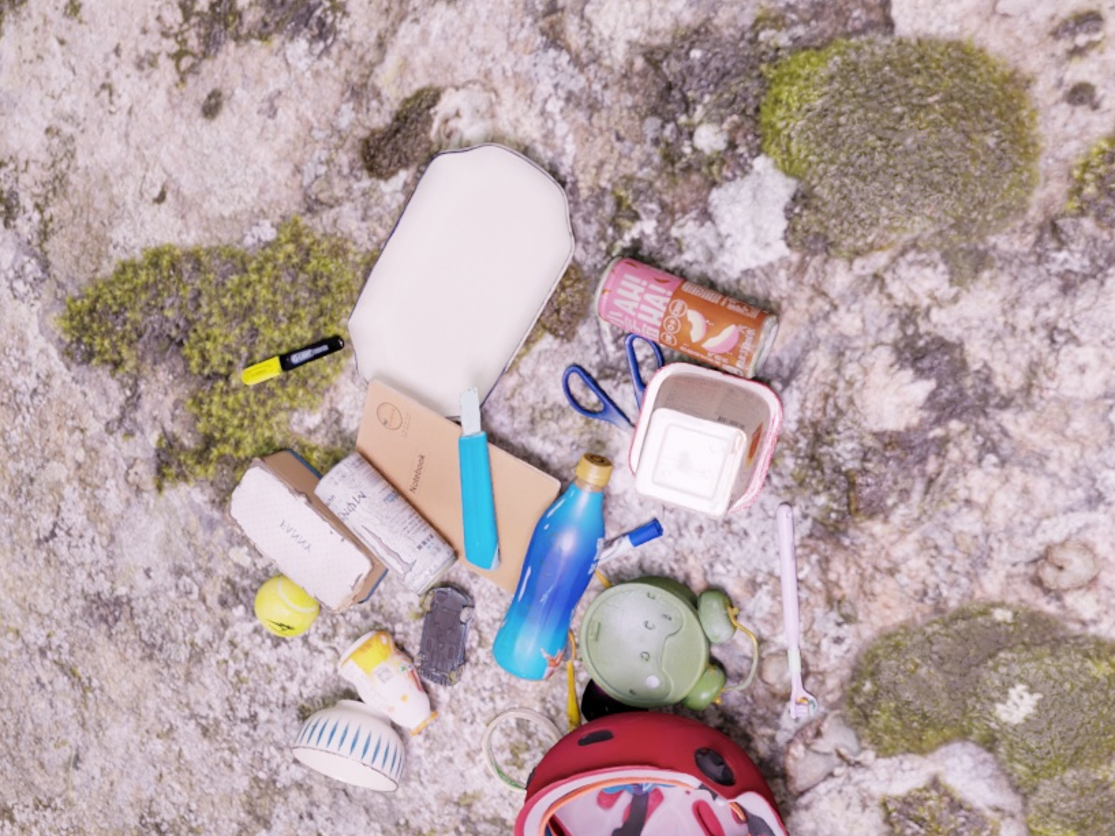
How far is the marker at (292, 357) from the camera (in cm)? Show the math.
Opposite edges: (240, 379), (344, 341)
Real size across the line of sight ~ 11.0 cm
Apparent size = sqrt((344 - 240)**2 + (379 - 341)**2) = 111 px
Focal length ~ 1250 px
Depth = focal length * real size / apparent size = 1250 * 11.0 / 111 = 123.9 cm
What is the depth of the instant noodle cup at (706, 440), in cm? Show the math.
Opposite edges: (719, 371), (682, 508)
Real size across the line of sight ~ 11.7 cm
Apparent size = sqrt((719 - 682)**2 + (508 - 371)**2) = 142 px
Depth = focal length * real size / apparent size = 1250 * 11.7 / 142 = 103.0 cm
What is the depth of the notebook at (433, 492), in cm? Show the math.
Opposite edges: (357, 433), (533, 532)
Real size across the line of sight ~ 19.2 cm
Apparent size = sqrt((533 - 357)**2 + (532 - 433)**2) = 202 px
Depth = focal length * real size / apparent size = 1250 * 19.2 / 202 = 118.8 cm
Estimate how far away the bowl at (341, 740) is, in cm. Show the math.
Opposite edges: (301, 725), (404, 762)
Real size across the line of sight ~ 11.2 cm
Apparent size = sqrt((404 - 301)**2 + (762 - 725)**2) = 109 px
Depth = focal length * real size / apparent size = 1250 * 11.2 / 109 = 128.4 cm
